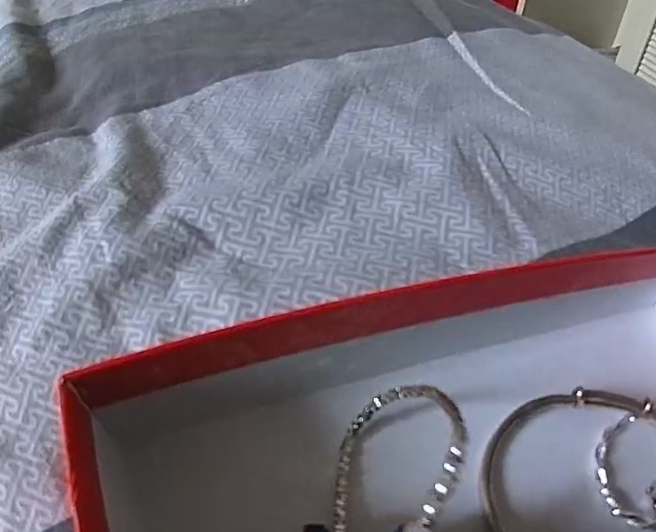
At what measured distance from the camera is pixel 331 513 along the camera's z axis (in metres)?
0.125

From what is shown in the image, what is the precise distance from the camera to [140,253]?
0.180 metres

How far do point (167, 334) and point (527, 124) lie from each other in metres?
0.200

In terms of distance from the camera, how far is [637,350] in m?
0.165

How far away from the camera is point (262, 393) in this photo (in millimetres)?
136

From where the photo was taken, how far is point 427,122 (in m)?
0.244

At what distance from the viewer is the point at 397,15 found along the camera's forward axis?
0.358 metres

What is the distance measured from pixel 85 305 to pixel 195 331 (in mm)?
41

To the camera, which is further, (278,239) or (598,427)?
(278,239)

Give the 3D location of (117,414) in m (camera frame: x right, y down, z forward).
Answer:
(-0.052, 0.034, 0.120)

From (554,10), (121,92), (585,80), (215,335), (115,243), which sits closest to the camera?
(215,335)

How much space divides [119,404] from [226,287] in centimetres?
6.2

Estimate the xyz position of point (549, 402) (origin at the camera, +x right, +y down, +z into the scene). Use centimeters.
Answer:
(6.8, 4.0, 14.9)

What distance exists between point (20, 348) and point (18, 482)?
0.047m

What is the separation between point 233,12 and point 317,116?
18.6cm

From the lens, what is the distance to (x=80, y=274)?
0.173m

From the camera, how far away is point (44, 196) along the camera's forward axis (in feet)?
0.664

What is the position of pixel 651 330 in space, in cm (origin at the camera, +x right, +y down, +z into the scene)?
(11.9, 1.8, 17.2)

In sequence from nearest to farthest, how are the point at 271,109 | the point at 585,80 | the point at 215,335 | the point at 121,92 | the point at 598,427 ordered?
the point at 215,335, the point at 598,427, the point at 271,109, the point at 121,92, the point at 585,80

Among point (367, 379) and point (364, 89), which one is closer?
point (367, 379)

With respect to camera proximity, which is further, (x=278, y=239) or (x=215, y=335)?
(x=278, y=239)

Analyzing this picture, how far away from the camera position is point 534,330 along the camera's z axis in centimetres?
16.2

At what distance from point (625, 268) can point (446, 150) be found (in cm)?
9.8
